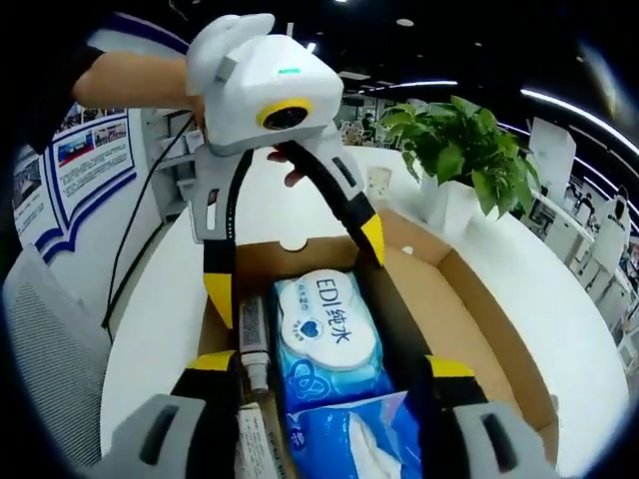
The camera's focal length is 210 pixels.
need distance pixel 292,108 to pixel 353,402
(in cm) No need to be exact. Tell me briefly. -> That's roughly 18 cm.
need distance pixel 352,366 to pixel 410,353
(in cm) No need to be exact. Tell me briefly. -> That's roughly 5 cm.
need distance pixel 231,311 to pixel 421,92
(in cm) No need to be exact. Tell me briefly. -> That's roughly 704 cm.
the depth at pixel 353,402 (cm)? No need to be exact. Tell me briefly. -> Approximately 13 cm.
Okay, how far behind pixel 231,311 does pixel 382,318 sit (cm)? No need to be exact. Tell me briefly. -> 5 cm.
If I'm looking through this camera, how far away is pixel 410,353 (cm)? No need to be exact. Tell me briefly. -> Its depth is about 14 cm.
Seen from the camera, which is farther off, pixel 352,366 or pixel 292,108? Tell me briefly. -> The farther one is pixel 352,366.
